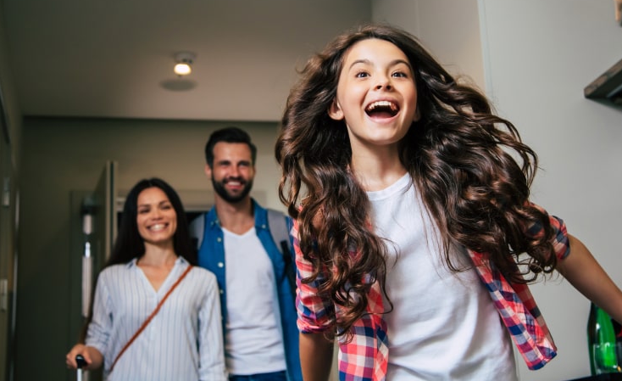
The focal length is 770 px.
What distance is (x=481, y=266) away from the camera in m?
1.28

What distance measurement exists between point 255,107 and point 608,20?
299 cm

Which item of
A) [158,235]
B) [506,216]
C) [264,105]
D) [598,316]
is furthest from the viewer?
[264,105]

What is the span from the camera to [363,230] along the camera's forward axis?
1.25m

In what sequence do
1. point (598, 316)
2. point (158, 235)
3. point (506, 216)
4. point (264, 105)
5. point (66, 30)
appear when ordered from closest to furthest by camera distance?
1. point (506, 216)
2. point (598, 316)
3. point (158, 235)
4. point (66, 30)
5. point (264, 105)

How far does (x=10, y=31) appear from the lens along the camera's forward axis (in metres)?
3.79

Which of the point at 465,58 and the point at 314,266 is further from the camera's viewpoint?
the point at 465,58

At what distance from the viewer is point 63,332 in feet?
16.0

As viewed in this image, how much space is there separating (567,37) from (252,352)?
139 cm

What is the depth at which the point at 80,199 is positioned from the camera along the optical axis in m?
5.07

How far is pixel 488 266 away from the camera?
50.4 inches

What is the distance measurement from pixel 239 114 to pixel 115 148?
86 centimetres

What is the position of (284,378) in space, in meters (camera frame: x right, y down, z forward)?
(-0.09, 0.61, 2.48)

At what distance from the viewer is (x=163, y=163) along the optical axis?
17.2ft

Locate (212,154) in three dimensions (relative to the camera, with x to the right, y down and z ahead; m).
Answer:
(-0.35, -0.13, 2.79)

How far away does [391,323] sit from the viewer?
50.4 inches

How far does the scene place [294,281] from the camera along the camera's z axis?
101 inches

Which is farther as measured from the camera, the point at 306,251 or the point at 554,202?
the point at 554,202

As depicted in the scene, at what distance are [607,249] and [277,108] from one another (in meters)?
3.14

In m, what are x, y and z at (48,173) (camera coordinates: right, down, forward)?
(-1.71, -0.11, 5.09)

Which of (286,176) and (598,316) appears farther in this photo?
(598,316)

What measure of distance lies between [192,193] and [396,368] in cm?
405

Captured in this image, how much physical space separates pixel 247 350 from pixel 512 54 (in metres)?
1.24
